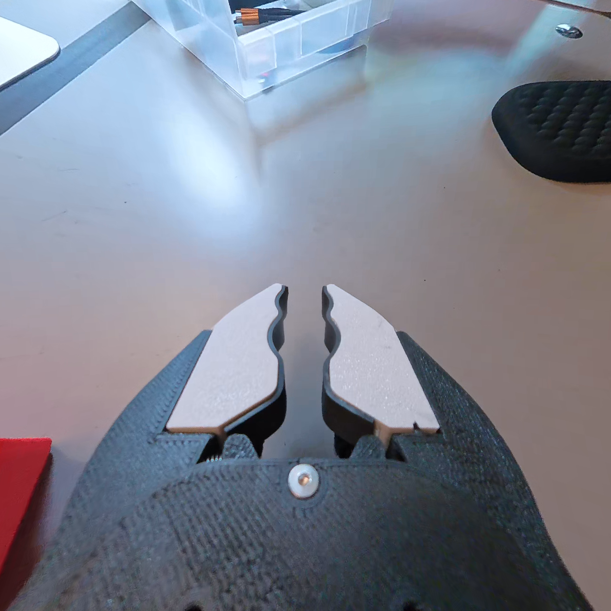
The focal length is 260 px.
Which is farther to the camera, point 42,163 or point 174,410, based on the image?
point 42,163

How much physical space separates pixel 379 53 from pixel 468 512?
0.440 meters

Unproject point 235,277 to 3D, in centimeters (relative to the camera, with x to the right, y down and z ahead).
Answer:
(-5.2, -2.1, 19.3)

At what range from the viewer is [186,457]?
5.7 cm

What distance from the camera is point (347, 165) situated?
241 millimetres

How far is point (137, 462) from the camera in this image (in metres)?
0.056

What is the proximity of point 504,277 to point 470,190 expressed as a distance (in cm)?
9.0

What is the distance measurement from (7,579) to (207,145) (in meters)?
0.313

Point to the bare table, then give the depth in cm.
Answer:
(165, 231), 20.5 cm

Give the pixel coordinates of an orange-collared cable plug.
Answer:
(251,15)

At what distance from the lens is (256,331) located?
9.4 centimetres

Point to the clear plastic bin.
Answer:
[281, 43]

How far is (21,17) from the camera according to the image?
0.311 m

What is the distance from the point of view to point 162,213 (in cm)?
21.2

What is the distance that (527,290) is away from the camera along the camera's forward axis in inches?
7.81

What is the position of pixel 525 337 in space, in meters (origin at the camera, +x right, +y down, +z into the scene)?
(0.157, 0.023, 0.184)

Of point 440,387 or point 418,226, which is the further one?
point 418,226

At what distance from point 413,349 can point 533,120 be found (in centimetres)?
31.1

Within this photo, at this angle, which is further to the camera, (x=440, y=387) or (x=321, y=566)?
(x=440, y=387)

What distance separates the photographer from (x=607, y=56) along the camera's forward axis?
0.330 metres
